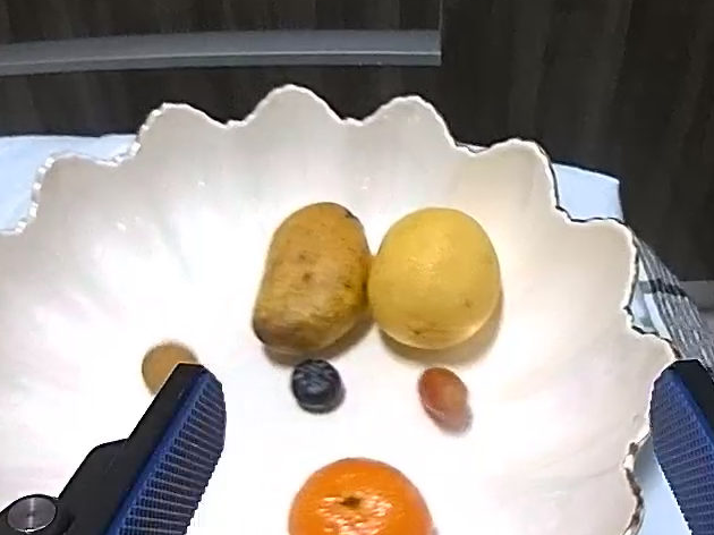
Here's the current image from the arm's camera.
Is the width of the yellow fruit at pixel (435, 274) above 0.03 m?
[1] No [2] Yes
2
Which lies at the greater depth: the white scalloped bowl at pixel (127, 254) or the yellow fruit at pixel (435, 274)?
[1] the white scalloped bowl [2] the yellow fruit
1
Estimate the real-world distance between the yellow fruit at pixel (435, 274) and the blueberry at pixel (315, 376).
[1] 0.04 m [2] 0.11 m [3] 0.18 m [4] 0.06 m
4
